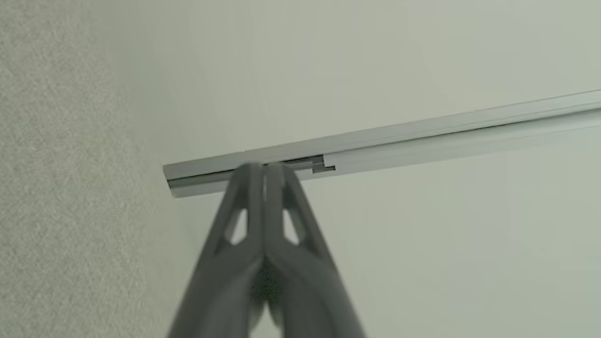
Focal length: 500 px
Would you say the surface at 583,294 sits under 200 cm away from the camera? Yes
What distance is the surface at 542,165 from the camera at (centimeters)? Around 74.8 cm.
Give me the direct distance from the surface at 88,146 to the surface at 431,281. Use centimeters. roughly 68.3 cm
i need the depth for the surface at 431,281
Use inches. Its depth is about 33.5 in.
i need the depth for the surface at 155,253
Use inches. 14.4 in or so.
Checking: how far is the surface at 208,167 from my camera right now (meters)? Close to 0.761 m.
